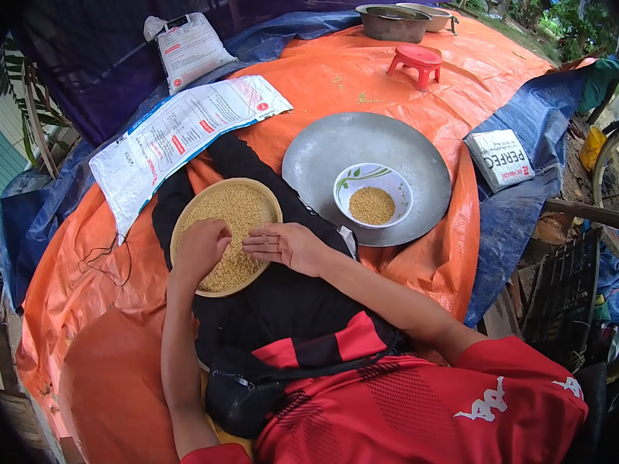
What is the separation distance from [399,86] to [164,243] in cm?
102.0

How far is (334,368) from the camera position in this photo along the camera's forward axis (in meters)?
0.30

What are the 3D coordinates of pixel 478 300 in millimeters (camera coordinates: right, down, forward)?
(354, 149, 395)

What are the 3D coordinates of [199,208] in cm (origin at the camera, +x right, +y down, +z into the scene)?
(-26.2, -5.5, 52.3)

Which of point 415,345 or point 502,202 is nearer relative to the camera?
point 415,345

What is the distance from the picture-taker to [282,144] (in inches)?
29.18

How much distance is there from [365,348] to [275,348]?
133 mm

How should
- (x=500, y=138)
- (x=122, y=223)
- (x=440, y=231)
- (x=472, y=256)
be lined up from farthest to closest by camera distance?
1. (x=122, y=223)
2. (x=500, y=138)
3. (x=440, y=231)
4. (x=472, y=256)

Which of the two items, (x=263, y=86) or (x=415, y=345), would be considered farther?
(x=263, y=86)

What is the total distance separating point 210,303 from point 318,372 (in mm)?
257

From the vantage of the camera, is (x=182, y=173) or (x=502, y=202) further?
(x=182, y=173)

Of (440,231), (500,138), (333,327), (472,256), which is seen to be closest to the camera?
(333,327)

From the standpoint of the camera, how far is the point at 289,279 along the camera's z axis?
391 mm

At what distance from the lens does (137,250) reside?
2.001ft

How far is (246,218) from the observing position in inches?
19.11

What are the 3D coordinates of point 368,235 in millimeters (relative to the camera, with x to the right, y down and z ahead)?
(146, 9, 575)

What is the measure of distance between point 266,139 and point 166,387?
2.480 ft

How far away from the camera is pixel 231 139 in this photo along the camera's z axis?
0.68 metres

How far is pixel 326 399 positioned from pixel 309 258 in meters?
0.21

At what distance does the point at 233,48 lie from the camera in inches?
42.29

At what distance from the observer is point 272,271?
0.41 metres

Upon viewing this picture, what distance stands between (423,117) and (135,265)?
1.09m

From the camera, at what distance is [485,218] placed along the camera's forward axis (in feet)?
1.52
